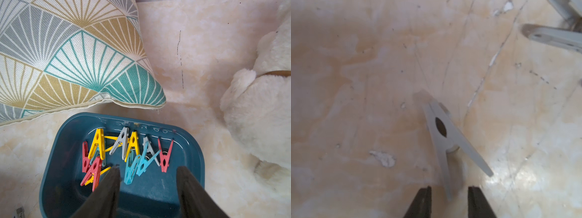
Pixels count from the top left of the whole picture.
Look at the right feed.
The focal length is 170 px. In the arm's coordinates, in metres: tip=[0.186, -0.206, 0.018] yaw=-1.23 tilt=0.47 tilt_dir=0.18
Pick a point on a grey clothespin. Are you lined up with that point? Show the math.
Grey clothespin: at (445, 133)
Going straight down, the gripper lands at: (446, 186)
Gap right in the image ≈ -0.001 m
Gap up in the image ≈ 0.032 m
Image right, in the arm's axes = (cos(yaw), sin(yaw)) = (cos(-1.23), sin(-1.23)) = (0.334, -0.942)
Image up, in the arm's axes = (-sin(yaw), cos(yaw)) = (0.942, 0.334)
Move = gap right × image right + gap up × image up = -0.001 × (0.334, -0.942) + 0.032 × (0.942, 0.334) = (0.030, 0.012) m
Target = tip + move = (0.186, -0.206) + (0.030, 0.012) = (0.216, -0.194) m
Length of the move = √(0.030² + 0.012²) = 0.032 m
Lined up (within 0.02 m)? 0.032 ≥ 0.02, so no
